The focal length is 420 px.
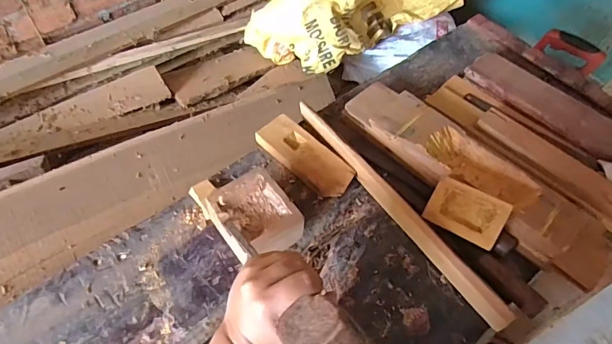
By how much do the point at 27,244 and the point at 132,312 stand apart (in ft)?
1.588

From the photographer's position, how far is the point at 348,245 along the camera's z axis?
1.860 feet

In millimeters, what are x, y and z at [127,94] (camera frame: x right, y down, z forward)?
(-521, -227, 1226)

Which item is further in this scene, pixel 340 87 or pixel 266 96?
pixel 340 87

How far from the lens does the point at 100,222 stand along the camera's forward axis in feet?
2.984

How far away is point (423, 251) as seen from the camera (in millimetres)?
561

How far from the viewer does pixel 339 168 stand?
0.610 m

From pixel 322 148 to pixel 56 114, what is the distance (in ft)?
3.009

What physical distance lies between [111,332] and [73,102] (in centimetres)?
91.3

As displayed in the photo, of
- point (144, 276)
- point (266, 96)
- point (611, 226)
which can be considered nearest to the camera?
point (144, 276)

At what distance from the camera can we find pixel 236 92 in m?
1.375

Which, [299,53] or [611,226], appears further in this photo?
[299,53]

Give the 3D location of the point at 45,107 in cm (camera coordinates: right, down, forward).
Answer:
(-73.9, -18.2, 119.3)

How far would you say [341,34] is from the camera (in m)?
1.241

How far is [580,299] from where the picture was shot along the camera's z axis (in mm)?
803

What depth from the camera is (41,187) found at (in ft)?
2.807

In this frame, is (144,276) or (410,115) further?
(410,115)

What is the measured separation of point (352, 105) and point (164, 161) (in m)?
0.514

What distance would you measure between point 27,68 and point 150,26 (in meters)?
0.356

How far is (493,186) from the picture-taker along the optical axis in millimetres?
602

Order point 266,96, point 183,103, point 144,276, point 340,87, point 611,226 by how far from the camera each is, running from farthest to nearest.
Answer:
point 340,87, point 183,103, point 266,96, point 611,226, point 144,276

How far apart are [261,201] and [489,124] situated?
14.78 inches

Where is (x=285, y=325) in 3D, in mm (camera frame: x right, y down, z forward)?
(-13, 94, 257)
